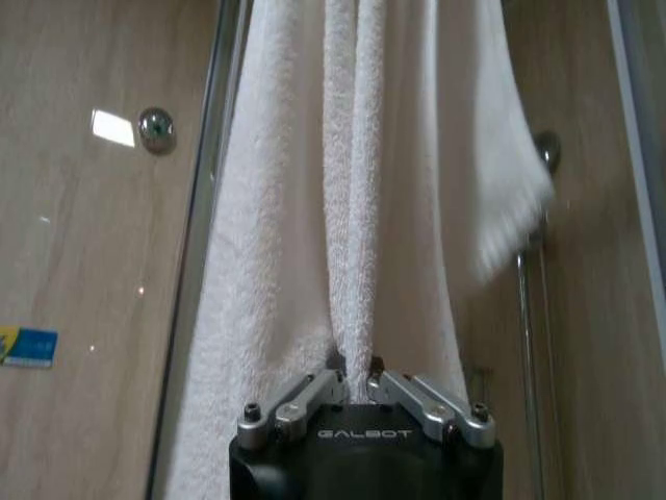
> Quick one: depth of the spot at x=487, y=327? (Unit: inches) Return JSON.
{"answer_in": 39.7}
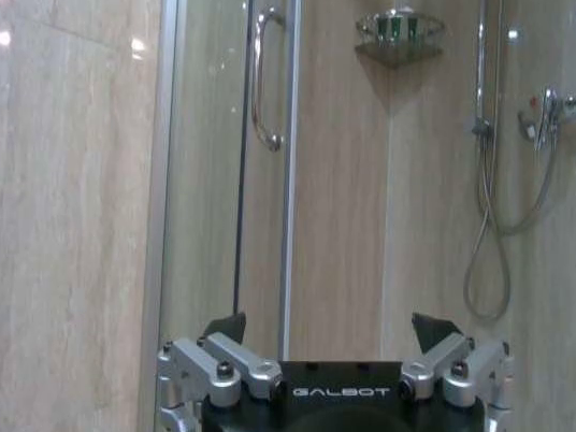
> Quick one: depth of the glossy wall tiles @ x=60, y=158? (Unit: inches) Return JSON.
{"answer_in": 29.1}
